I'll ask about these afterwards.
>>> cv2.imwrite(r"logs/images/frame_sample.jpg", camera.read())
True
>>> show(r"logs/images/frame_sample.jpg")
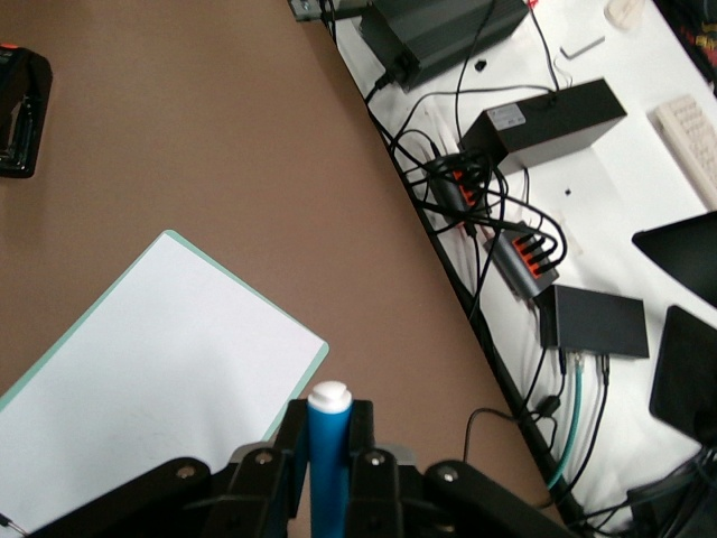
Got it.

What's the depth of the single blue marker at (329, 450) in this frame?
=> approximately 15.0 cm
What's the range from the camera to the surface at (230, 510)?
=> approximately 9.1 cm
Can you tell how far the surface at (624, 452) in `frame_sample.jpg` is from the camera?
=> approximately 55.3 cm
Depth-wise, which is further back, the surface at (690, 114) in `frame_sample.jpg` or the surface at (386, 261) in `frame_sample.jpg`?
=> the surface at (690, 114) in `frame_sample.jpg`
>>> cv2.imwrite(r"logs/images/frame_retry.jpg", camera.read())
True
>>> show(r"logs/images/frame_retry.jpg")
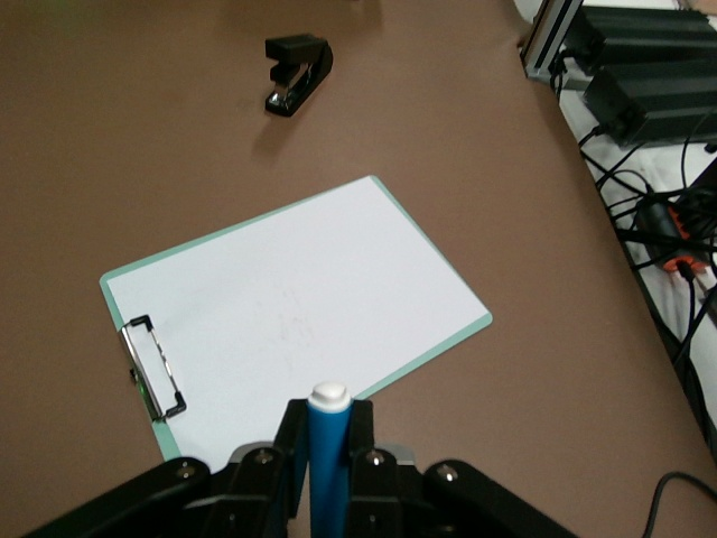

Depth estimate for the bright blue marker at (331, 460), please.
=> approximately 14.9 cm
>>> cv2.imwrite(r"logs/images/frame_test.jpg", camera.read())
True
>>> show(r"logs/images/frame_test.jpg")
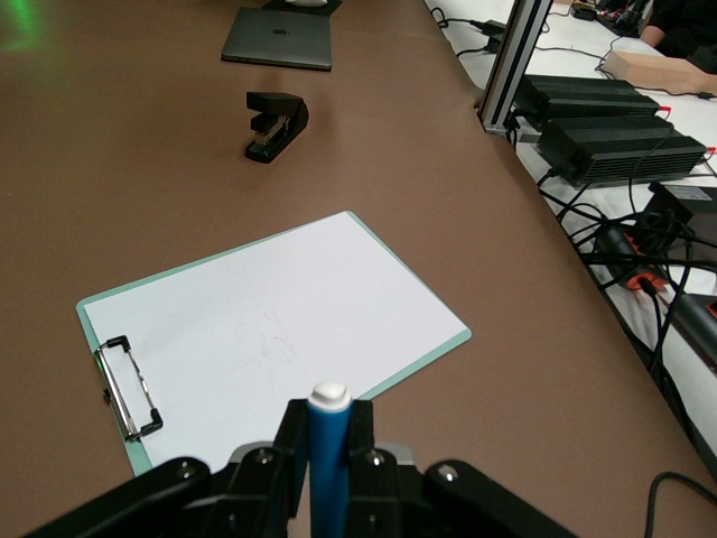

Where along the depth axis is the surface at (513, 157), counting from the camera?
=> approximately 69.9 cm
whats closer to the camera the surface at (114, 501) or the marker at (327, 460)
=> the surface at (114, 501)
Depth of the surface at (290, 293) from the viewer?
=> approximately 43.7 cm
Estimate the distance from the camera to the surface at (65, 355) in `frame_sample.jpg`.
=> approximately 40.9 cm
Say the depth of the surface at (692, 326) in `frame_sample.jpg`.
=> approximately 63.3 cm
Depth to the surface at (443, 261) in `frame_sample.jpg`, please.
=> approximately 56.4 cm
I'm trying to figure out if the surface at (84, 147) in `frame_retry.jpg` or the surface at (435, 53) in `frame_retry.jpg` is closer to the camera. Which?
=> the surface at (84, 147) in `frame_retry.jpg`
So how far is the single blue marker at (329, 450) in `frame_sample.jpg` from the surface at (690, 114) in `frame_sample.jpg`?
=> approximately 91.9 cm
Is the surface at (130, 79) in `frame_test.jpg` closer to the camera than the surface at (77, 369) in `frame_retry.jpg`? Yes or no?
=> no
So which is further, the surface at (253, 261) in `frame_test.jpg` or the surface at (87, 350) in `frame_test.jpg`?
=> the surface at (253, 261) in `frame_test.jpg`
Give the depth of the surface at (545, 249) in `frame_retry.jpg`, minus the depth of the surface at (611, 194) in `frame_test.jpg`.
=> -18.7 cm
